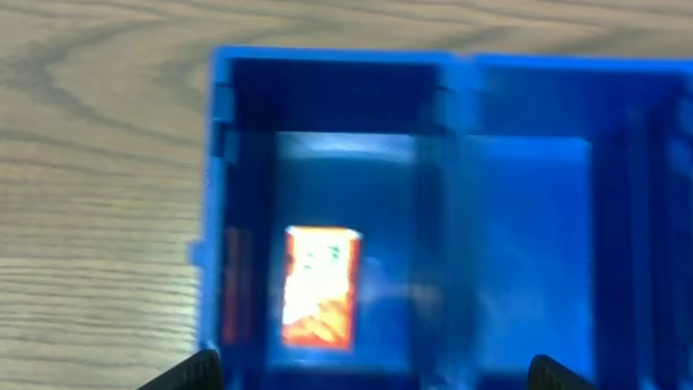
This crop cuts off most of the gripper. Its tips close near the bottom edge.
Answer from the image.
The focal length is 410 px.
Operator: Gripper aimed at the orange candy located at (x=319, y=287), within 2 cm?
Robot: No
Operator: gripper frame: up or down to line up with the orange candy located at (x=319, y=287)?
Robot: Down
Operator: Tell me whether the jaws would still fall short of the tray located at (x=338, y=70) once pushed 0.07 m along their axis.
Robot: Yes
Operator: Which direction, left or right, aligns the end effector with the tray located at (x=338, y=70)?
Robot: Left
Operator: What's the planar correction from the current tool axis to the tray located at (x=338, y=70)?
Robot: 0.6 in to the left and 2.3 in up
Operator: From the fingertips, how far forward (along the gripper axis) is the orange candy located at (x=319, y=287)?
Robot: 4.5 in
